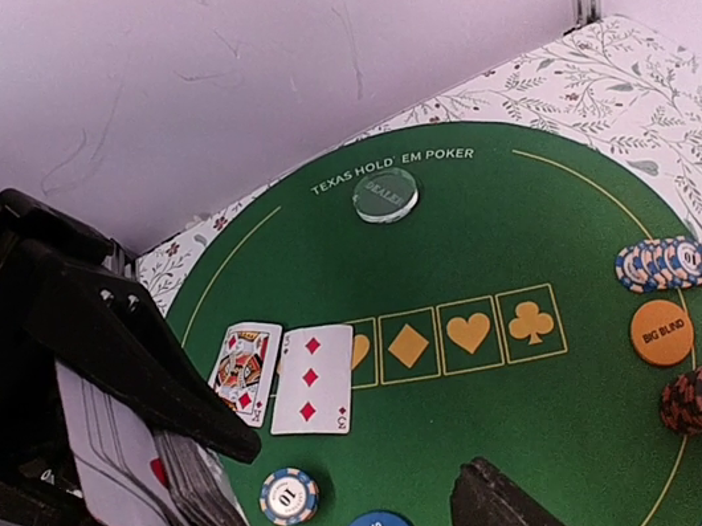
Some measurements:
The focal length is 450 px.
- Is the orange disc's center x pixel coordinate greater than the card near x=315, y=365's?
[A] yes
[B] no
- [A] yes
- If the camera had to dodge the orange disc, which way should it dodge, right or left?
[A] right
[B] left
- [B] left
